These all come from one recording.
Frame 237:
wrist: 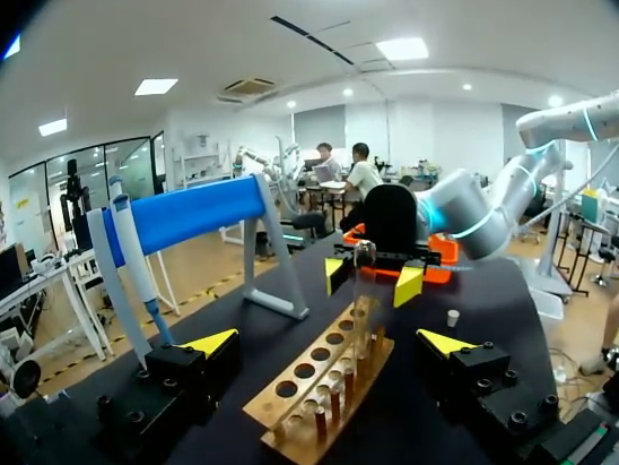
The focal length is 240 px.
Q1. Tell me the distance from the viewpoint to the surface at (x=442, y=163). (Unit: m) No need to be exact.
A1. Seen from the camera, the surface at (x=442, y=163) lies at a depth of 4.4 m.

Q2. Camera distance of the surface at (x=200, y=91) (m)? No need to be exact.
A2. The distance from the camera to the surface at (x=200, y=91) is 3.4 m.

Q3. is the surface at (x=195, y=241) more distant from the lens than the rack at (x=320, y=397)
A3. Yes

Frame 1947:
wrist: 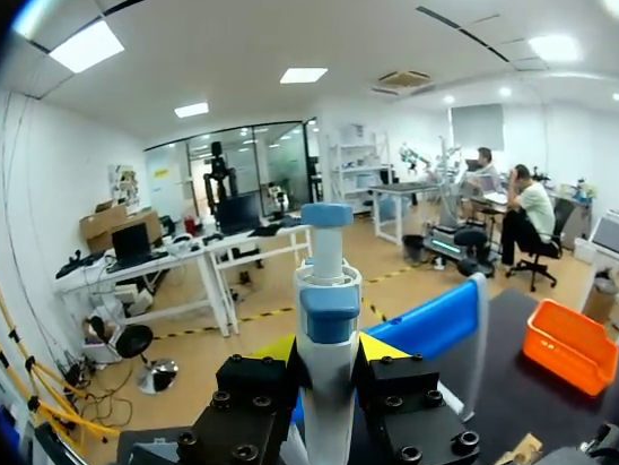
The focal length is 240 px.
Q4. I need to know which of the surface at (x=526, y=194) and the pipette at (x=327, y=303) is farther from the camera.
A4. Between the pipette at (x=327, y=303) and the surface at (x=526, y=194), the one that lies farther from the camera is the surface at (x=526, y=194).

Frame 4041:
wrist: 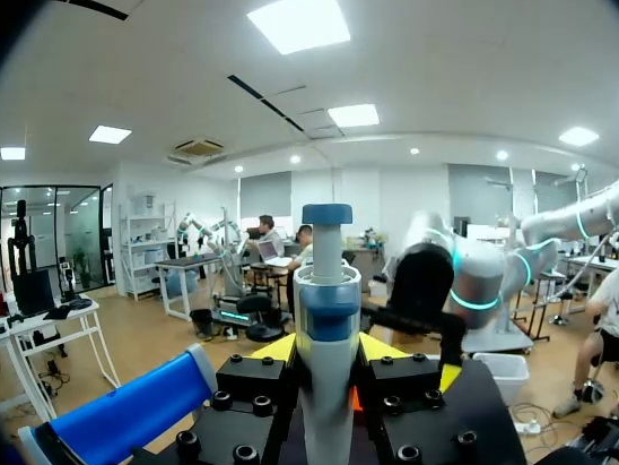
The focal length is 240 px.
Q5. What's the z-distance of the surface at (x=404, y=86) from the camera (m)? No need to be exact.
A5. As far as I can tell, the surface at (x=404, y=86) is 2.1 m from the camera.

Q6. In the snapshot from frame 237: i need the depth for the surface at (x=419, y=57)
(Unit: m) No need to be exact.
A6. Looking through the camera, the surface at (x=419, y=57) is about 2.4 m away.

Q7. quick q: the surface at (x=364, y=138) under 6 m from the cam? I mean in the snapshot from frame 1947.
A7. Yes

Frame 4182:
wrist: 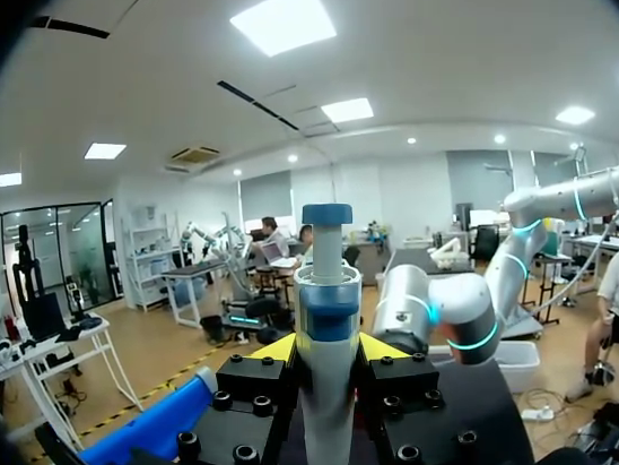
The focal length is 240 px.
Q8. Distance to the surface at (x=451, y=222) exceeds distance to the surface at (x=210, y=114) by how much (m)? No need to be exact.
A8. Seen from the camera, the surface at (x=451, y=222) lies further off than the surface at (x=210, y=114) by about 2.1 m.

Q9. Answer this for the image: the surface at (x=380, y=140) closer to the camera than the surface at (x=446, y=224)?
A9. Yes

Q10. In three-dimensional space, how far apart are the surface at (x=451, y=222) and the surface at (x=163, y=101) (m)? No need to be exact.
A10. The actual distance between the surface at (x=451, y=222) and the surface at (x=163, y=101) is close to 5.5 m.

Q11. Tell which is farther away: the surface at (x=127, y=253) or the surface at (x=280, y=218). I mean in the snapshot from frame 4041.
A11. Of the surface at (x=127, y=253) and the surface at (x=280, y=218), the one with the larger depth is the surface at (x=280, y=218).

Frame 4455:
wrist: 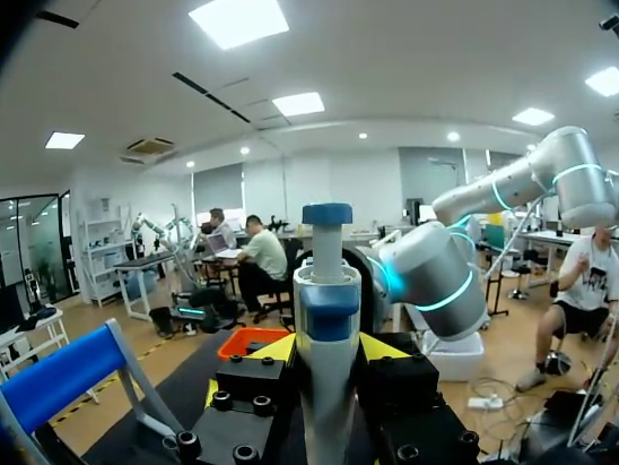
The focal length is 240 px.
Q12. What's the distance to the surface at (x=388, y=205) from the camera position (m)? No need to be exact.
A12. The camera is separated from the surface at (x=388, y=205) by 5.2 m.

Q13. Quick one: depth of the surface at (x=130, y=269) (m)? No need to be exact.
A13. The distance between the lens and the surface at (x=130, y=269) is 2.4 m.

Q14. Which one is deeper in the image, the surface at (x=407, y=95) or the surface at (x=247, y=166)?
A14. Of the surface at (x=247, y=166) and the surface at (x=407, y=95), the more remote from the camera is the surface at (x=247, y=166).

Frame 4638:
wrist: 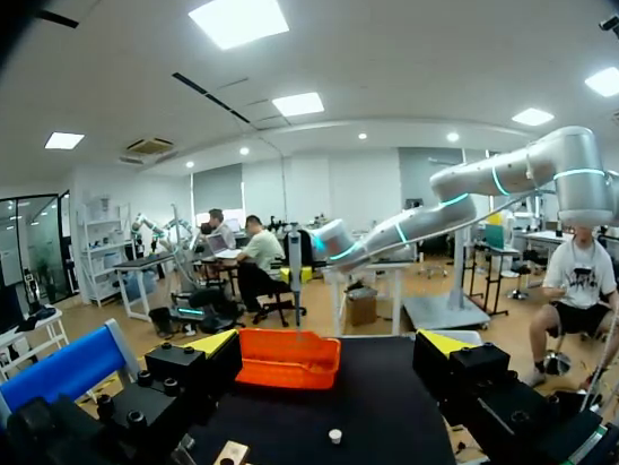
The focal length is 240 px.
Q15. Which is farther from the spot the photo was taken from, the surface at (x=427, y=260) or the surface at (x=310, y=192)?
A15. As for the surface at (x=427, y=260) and the surface at (x=310, y=192), the farther away is the surface at (x=310, y=192).

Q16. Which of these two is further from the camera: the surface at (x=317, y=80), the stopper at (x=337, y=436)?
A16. Of the two, the surface at (x=317, y=80) and the stopper at (x=337, y=436), the farther is the surface at (x=317, y=80).

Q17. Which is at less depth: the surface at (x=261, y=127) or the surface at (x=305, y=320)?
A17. Of the surface at (x=261, y=127) and the surface at (x=305, y=320), the one in front from the camera's view is the surface at (x=305, y=320).

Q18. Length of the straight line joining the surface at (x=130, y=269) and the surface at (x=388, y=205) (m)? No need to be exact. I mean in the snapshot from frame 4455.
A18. In the real scene, the surface at (x=130, y=269) and the surface at (x=388, y=205) are separated by 5.0 m, point to point.

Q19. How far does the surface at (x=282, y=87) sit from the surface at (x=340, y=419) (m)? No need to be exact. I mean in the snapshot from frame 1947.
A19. The estimated distance from the surface at (x=282, y=87) to the surface at (x=340, y=419) is 4.4 m.

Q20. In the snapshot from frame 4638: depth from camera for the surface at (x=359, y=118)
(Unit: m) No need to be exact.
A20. From the lens, the surface at (x=359, y=118) is about 3.5 m away.

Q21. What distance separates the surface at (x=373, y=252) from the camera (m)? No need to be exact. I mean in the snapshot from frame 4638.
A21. The surface at (x=373, y=252) has a depth from the camera of 0.7 m.

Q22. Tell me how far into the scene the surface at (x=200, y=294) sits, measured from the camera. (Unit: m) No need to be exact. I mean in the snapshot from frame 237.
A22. Seen from the camera, the surface at (x=200, y=294) lies at a depth of 2.0 m.

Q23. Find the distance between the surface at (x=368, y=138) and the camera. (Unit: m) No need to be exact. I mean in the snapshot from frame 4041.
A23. The camera depth at the surface at (x=368, y=138) is 3.6 m.

